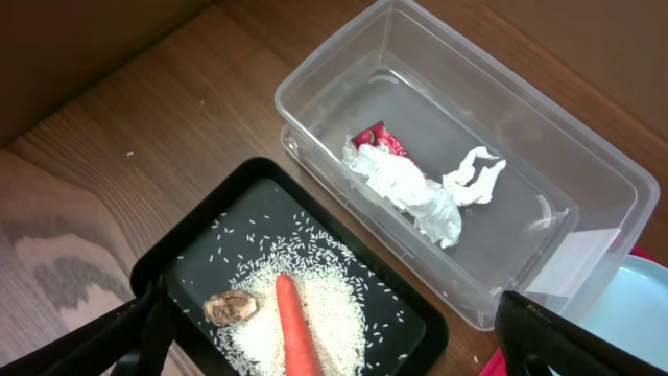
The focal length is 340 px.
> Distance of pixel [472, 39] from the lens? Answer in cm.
46.9
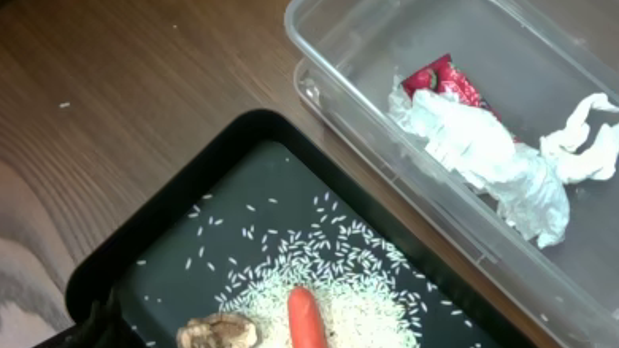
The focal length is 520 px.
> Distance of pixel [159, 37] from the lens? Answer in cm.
44.4
